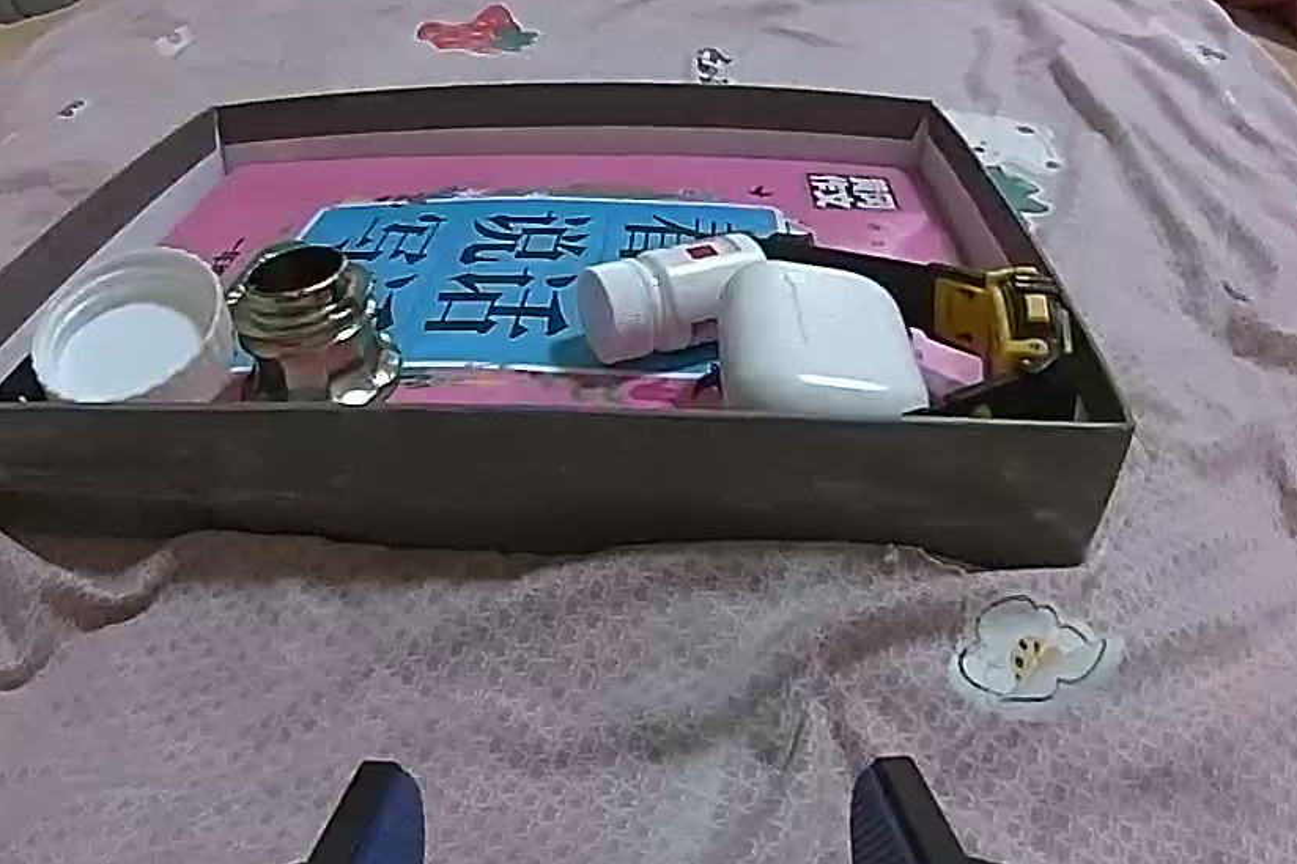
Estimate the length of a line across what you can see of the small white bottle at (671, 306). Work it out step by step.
Real span: about 2.6 cm
Endpoints: (656, 250), (683, 348)
Span in pixels = sqrt((683 - 656)^2 + (348 - 250)^2) = 102 px
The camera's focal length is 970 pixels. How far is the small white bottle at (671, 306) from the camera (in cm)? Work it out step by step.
Depth = focal length * real span / span in pixels = 970 * 2.6 / 102 = 24.7 cm
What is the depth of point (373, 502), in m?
0.199
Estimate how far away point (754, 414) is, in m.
0.179
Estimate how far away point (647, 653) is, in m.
0.189
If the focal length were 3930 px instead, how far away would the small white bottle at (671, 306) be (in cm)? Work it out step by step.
Depth = focal length * real span / span in pixels = 3930 * 2.6 / 102 = 100.2 cm
